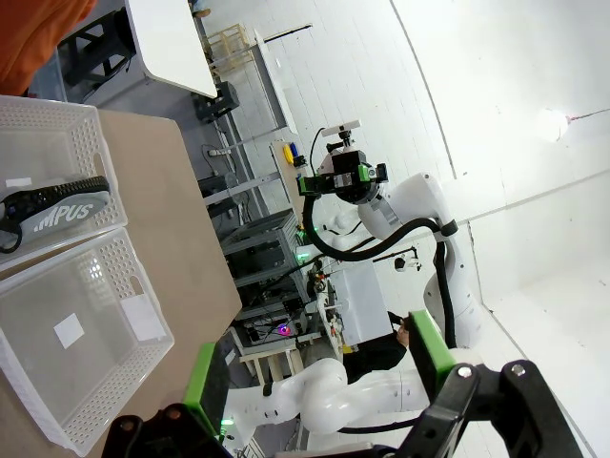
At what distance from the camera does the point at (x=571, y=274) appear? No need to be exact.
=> 376 centimeters
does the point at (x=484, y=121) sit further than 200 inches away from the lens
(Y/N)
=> N
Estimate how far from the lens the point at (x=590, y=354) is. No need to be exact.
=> 242 centimeters
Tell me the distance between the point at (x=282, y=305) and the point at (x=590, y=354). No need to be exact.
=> 306 centimeters
